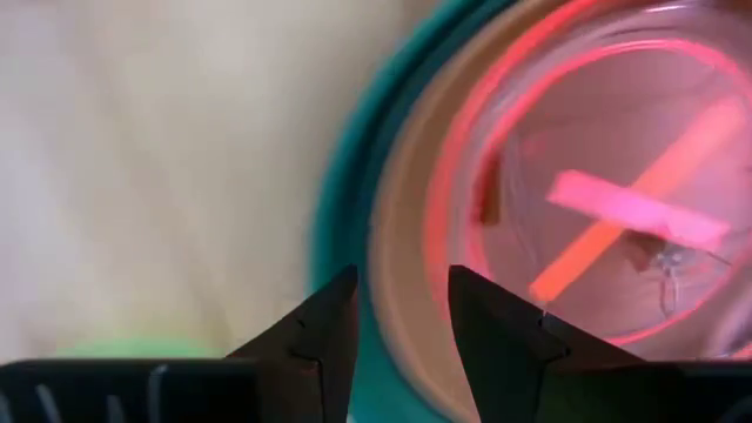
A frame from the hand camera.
Is the tan plate @ (404, 201) located at a straight-line distance greater than 1 in from the gripper's fingertips? yep
gripper close to the translucent pink plate @ (588, 129): should it move right or left to back off? left
If someone slid the translucent pink plate @ (588, 129) over to the tan plate @ (404, 201), would it travel up or down in the frame? down
